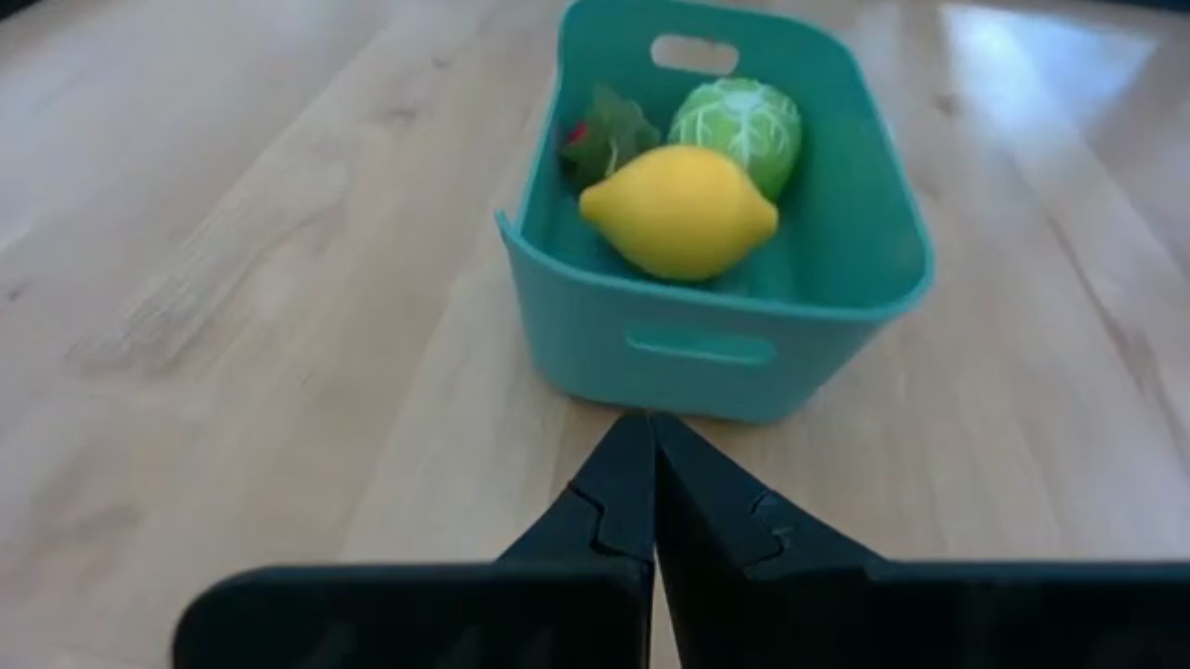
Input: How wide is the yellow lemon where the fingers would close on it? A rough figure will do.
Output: 5 centimeters
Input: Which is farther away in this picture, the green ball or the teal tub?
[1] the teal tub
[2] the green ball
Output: [2] the green ball
